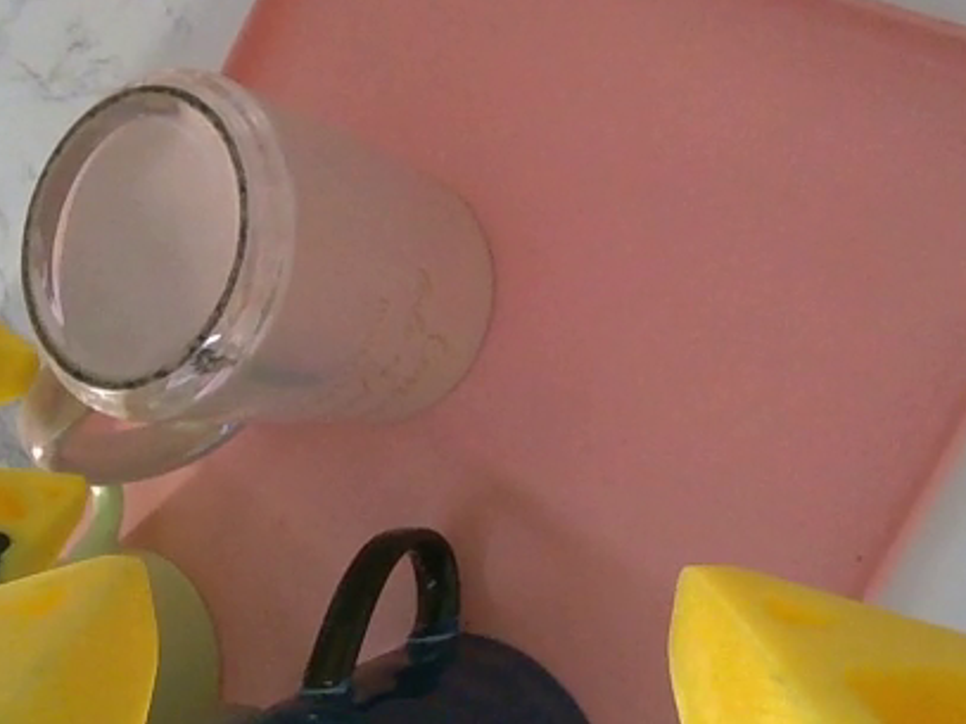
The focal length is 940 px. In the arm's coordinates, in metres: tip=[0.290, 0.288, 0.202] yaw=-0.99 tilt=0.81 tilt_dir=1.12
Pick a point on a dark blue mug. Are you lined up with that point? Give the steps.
Dark blue mug: at (452, 720)
Going straight down, the gripper lands at: (739, 524)
Offset right in the image ≈ -0.062 m
Offset up in the image ≈ -0.045 m
Image right, in the arm's axes = (cos(yaw), sin(yaw)) = (cos(-0.99), sin(-0.99)) = (0.549, -0.836)
Image up, in the arm's axes = (-sin(yaw), cos(yaw)) = (0.836, 0.549)
Move = offset right · image right + offset up · image up = -0.062 · (0.549, -0.836) + (-0.045) · (0.836, 0.549) = (-0.072, 0.027) m
New position = tip + move = (0.290, 0.288) + (-0.072, 0.027) = (0.218, 0.315) m
Length of the move = √((-0.072)² + 0.027²) = 0.077 m
Lined up (within 0.02 m)? 0.077 ≥ 0.02, so no
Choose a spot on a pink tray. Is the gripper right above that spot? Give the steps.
Pink tray: at (784, 210)
Going straight down, the gripper lands at: (739, 524)
Offset right in the image ≈ 0.019 m
Offset up in the image ≈ 0.085 m
Image right, in the arm's axes = (cos(yaw), sin(yaw)) = (cos(-0.99), sin(-0.99)) = (0.549, -0.836)
Image up, in the arm's axes = (-sin(yaw), cos(yaw)) = (0.836, 0.549)
Move = offset right · image right + offset up · image up = 0.019 · (0.549, -0.836) + 0.085 · (0.836, 0.549) = (0.081, 0.031) m
New position = tip + move = (0.290, 0.288) + (0.081, 0.031) = (0.371, 0.319) m
Length of the move = √(0.081² + 0.031²) = 0.087 m
Lined up (within 0.02 m)? 0.087 ≥ 0.02, so no
